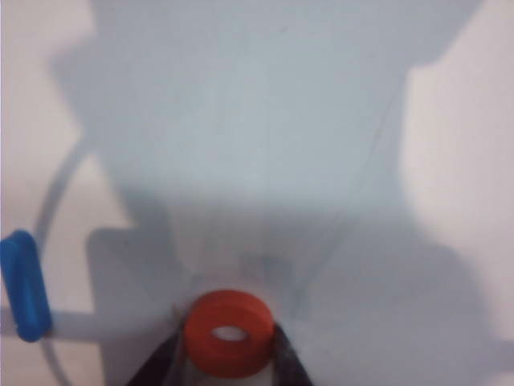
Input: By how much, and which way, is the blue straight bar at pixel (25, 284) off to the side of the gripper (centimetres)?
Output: Left by 5.3 centimetres.
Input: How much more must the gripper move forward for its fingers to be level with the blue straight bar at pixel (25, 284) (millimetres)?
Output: ~5 millimetres.
